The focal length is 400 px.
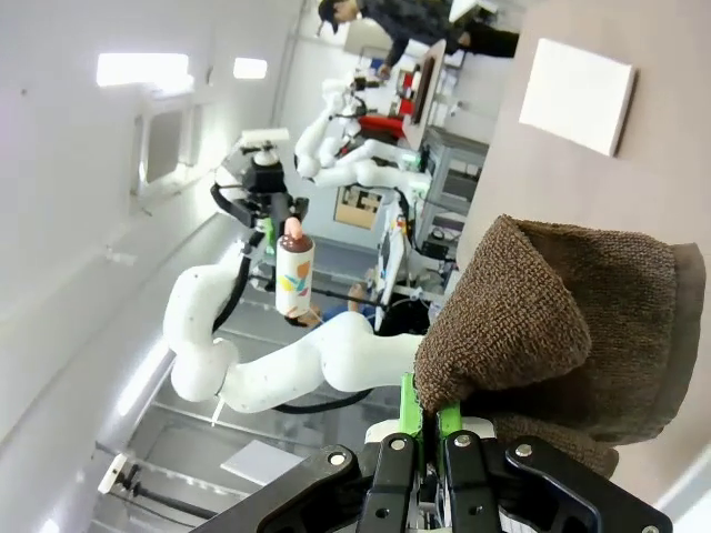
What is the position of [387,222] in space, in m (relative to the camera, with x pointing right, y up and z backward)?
(0.283, 0.420, -3.001)

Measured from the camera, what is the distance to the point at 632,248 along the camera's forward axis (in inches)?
4.66

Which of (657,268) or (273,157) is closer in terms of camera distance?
(657,268)

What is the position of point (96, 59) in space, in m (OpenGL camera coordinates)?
(-1.367, 1.186, -1.656)

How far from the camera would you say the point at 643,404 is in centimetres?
12.4

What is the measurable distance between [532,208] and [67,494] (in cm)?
312.1

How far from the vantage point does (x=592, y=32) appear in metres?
0.396

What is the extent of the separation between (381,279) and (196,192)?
1.998m

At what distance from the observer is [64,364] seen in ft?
6.656

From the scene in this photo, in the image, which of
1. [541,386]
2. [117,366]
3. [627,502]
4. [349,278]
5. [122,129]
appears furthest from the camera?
[349,278]

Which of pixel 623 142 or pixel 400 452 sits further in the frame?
pixel 623 142

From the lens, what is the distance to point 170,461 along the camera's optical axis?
2891 mm

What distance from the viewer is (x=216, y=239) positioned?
4.363m

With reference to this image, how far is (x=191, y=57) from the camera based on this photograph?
8.865ft

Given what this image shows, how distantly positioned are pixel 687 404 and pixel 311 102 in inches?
226.26

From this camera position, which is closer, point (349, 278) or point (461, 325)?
point (461, 325)

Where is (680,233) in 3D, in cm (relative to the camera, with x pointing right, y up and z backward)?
(26.4, 3.6, -24.5)

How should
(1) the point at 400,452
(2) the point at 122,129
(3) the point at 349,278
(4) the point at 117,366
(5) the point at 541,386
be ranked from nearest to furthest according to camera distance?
(1) the point at 400,452, (5) the point at 541,386, (2) the point at 122,129, (4) the point at 117,366, (3) the point at 349,278

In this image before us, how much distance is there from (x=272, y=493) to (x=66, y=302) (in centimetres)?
248.3

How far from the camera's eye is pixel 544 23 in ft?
1.827

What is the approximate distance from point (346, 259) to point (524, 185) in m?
5.336

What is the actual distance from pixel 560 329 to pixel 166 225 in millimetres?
3398

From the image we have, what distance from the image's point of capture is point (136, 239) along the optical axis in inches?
104.67
